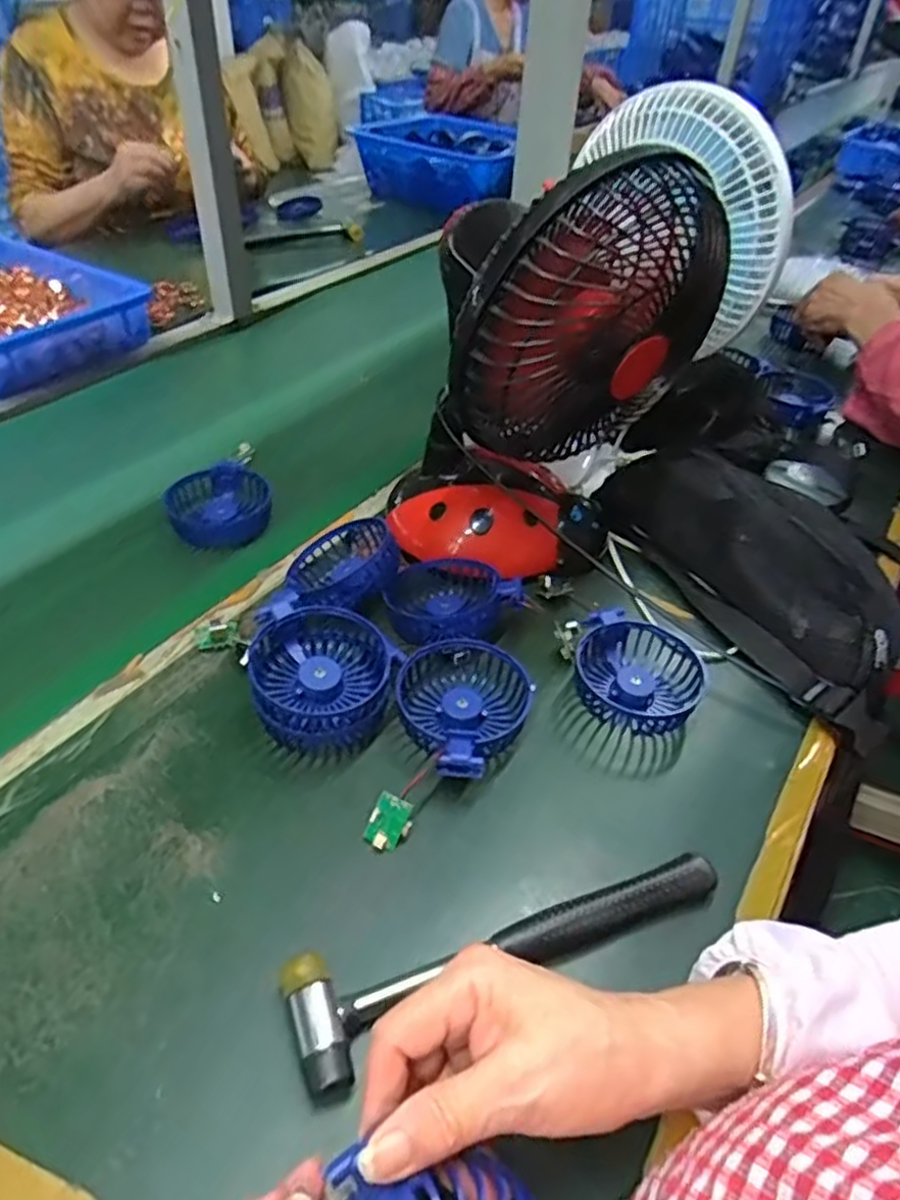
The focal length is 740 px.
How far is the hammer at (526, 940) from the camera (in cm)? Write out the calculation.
Opposite edges: (301, 1077), (702, 857)
Physical span across the view: about 24.4 cm
Span in pixels = sqrt((702 - 301)^2 + (1077 - 857)^2) = 457 px
Depth = focal length * physical span / span in pixels = 740 * 24.4 / 457 = 39.5 cm
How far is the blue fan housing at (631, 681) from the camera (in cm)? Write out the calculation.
Opposite edges: (575, 647), (701, 700)
Physical span across the view: about 10.0 cm
Span in pixels = sqrt((701 - 575)^2 + (700 - 647)^2) = 137 px
Depth = focal length * physical span / span in pixels = 740 * 10.0 / 137 = 54.0 cm
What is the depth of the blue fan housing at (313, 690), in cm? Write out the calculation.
Opposite edges: (247, 674), (394, 674)
Physical span across the view: about 10.0 cm
Span in pixels = 394 - 247 = 147 px
Depth = focal length * physical span / span in pixels = 740 * 10.0 / 147 = 50.3 cm
